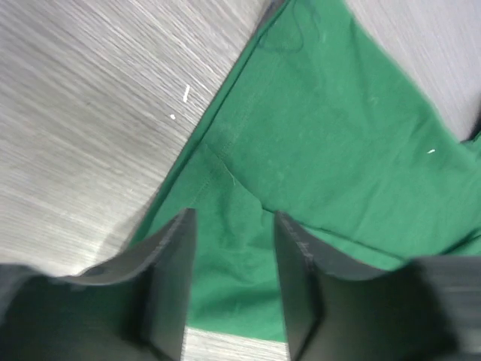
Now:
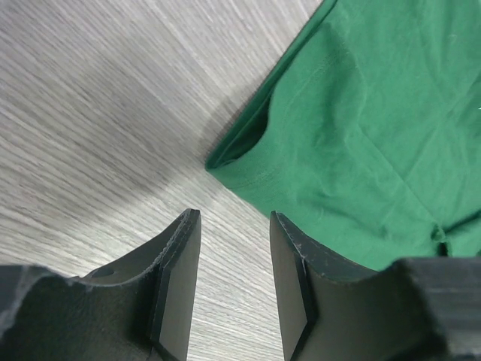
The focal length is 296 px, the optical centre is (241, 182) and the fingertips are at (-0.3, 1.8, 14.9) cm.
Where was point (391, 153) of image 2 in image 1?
[327, 221]
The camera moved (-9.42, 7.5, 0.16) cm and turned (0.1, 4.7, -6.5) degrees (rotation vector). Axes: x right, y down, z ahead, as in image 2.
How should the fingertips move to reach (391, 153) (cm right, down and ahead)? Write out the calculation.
Same point in image 1: (327, 221)
Lens distortion: small
Corrected for the turn = (327, 221) rotated by (-0.1, -4.7, 6.5) degrees = (296, 229)
Disparity in x = 296 - 391 = -95 px
Pixels from centre = 296 - 241 = 55 px
Depth = (focal length * move right - pixels from centre * move ahead) / disparity = (296 * (-9.42) - 55 * 0.16) / (-95) = (-2788.32 - 8.8) / (-95) = -2797.12 / (-95) = 29.4 cm
Right of the camera: about 15.1 cm
Down from the camera: about -2.9 cm
Offset = (right, down, depth) - fingertips = (15.1, -2.9, 29.4) - (-0.3, 1.8, 14.9) = (15.4, -4.7, 14.5) cm
If I closed now, would that point be between the fingertips? no
